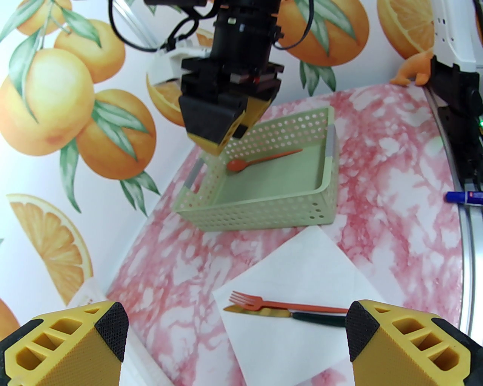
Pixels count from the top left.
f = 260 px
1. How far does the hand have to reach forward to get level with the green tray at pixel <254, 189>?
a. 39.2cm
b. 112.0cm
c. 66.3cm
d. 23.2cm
a
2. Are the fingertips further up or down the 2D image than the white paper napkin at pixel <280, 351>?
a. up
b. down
a
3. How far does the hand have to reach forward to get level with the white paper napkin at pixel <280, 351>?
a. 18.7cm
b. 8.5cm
b
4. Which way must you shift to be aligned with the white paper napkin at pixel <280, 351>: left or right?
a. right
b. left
a
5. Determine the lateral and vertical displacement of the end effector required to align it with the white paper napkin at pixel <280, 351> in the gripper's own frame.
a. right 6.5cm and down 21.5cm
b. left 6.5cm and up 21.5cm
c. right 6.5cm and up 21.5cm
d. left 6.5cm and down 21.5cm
a
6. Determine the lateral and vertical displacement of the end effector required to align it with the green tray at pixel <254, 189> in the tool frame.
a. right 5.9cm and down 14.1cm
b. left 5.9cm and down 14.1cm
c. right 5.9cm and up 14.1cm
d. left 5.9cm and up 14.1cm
a
